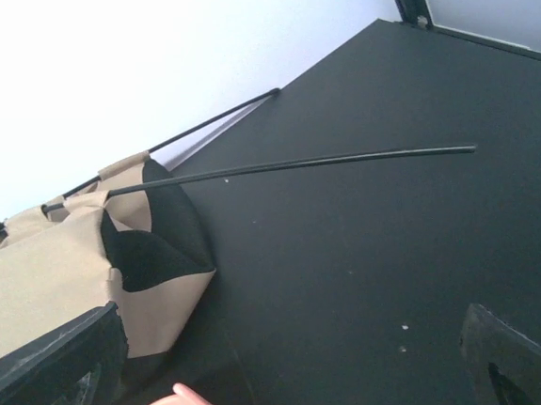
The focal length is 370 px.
is the tent at (126, 255) more right than the gripper fingers
Reply YES or NO. Answer: NO
how far forward must the claw go to be level with the tent at (126, 255)
Give it in millimeters. Number only. Answer: 176
